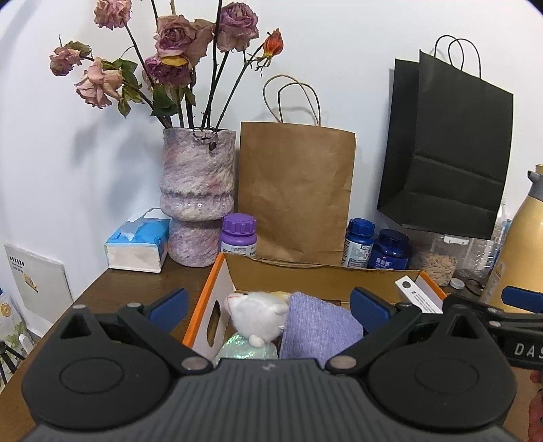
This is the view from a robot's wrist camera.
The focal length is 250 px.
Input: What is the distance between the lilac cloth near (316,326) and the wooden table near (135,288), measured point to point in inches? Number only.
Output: 11.0
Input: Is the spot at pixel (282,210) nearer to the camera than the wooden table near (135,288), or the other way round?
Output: wooden table near (135,288)
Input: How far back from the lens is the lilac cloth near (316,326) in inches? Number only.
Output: 9.6
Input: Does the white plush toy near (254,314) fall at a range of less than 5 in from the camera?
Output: no
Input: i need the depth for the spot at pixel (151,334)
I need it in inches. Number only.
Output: 2.8
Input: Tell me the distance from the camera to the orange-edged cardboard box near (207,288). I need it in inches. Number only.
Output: 10.3
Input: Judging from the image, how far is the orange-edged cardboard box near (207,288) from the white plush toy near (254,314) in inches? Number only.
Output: 2.8
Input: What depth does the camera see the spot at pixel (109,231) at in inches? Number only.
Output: 21.2
